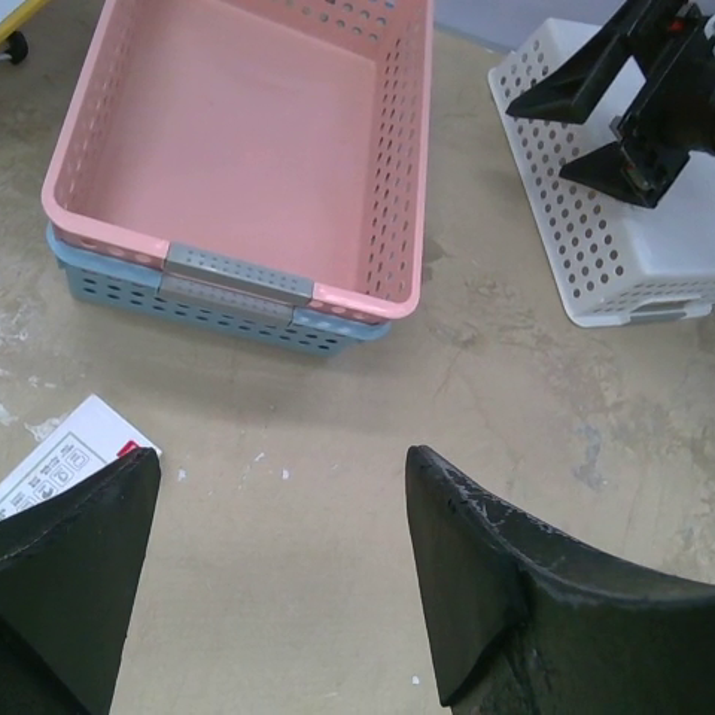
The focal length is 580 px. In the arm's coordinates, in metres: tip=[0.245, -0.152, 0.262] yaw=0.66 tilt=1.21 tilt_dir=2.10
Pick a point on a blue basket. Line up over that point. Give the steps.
Blue basket: pixel (107, 282)
Where the gripper would land: (165, 530)
Gap right in the picture ≈ -0.052 m
Gap up in the picture ≈ 0.132 m
Picture right, in the arm's axes = (cos(yaw), sin(yaw)) = (cos(0.66), sin(0.66)) = (0.790, 0.613)
Picture up, in the arm's axes = (-sin(yaw), cos(yaw)) = (-0.613, 0.790)
Move = gap right * picture right + gap up * picture up = -0.052 * (0.790, 0.613) + 0.132 * (-0.613, 0.790) = (-0.122, 0.072) m
Target = tip + move = (0.245, -0.152) + (-0.122, 0.072) = (0.123, -0.080) m
Length of the move = sqrt((-0.122)^2 + 0.072^2) = 0.142 m
Lined up before moving (within 0.02 m)? 0.142 >= 0.02, so no
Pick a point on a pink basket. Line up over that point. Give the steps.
Pink basket: pixel (248, 134)
Where the gripper would land: (165, 530)
Gap right in the picture ≈ 0.031 m
Gap up in the picture ≈ 0.288 m
Picture right, in the arm's axes = (cos(yaw), sin(yaw)) = (cos(0.66), sin(0.66)) = (0.790, 0.613)
Picture up, in the arm's axes = (-sin(yaw), cos(yaw)) = (-0.613, 0.790)
Move = gap right * picture right + gap up * picture up = 0.031 * (0.790, 0.613) + 0.288 * (-0.613, 0.790) = (-0.152, 0.247) m
Target = tip + move = (0.245, -0.152) + (-0.152, 0.247) = (0.093, 0.095) m
Length of the move = sqrt((-0.152)^2 + 0.247^2) = 0.290 m
Lined up before moving (within 0.02 m)? 0.290 >= 0.02, so no
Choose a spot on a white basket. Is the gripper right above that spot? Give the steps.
White basket: pixel (630, 264)
Where the gripper would land: (165, 530)
Gap right in the picture ≈ 0.349 m
Gap up in the picture ≈ 0.215 m
Picture right, in the arm's axes = (cos(yaw), sin(yaw)) = (cos(0.66), sin(0.66)) = (0.790, 0.613)
Picture up, in the arm's axes = (-sin(yaw), cos(yaw)) = (-0.613, 0.790)
Move = gap right * picture right + gap up * picture up = 0.349 * (0.790, 0.613) + 0.215 * (-0.613, 0.790) = (0.144, 0.384) m
Target = tip + move = (0.245, -0.152) + (0.144, 0.384) = (0.389, 0.232) m
Length of the move = sqrt(0.144^2 + 0.384^2) = 0.410 m
Lined up (within 0.02 m)? 0.410 >= 0.02, so no
